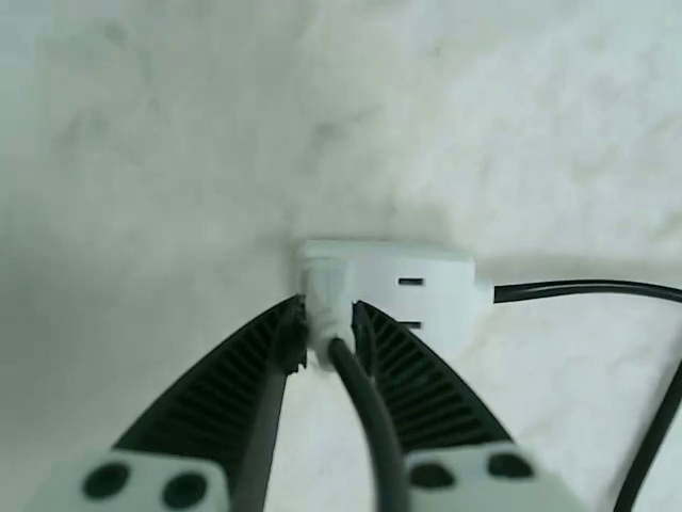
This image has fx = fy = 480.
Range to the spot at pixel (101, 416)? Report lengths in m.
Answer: 0.139 metres.
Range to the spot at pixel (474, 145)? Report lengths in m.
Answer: 0.136 metres.
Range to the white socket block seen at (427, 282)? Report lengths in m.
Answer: 0.137 metres.
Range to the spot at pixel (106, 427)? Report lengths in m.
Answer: 0.140 metres.
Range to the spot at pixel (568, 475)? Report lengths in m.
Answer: 0.157 metres.
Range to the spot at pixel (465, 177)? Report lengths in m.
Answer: 0.137 metres.
